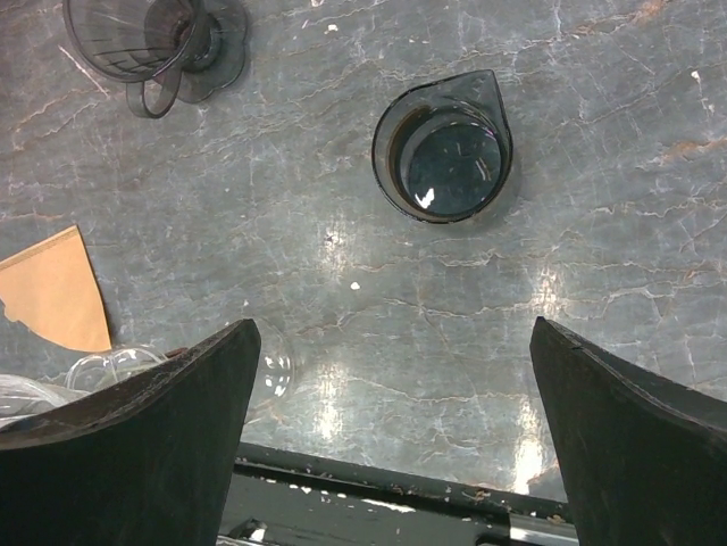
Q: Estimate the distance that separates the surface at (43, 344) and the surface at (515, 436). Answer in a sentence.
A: The distance separating the surface at (43, 344) and the surface at (515, 436) is roughly 17.4 inches.
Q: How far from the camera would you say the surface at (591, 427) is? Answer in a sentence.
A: From the lens, the surface at (591, 427) is about 4.0 inches away.
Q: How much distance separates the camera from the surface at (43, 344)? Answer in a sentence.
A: The distance from the camera to the surface at (43, 344) is 19.2 inches.
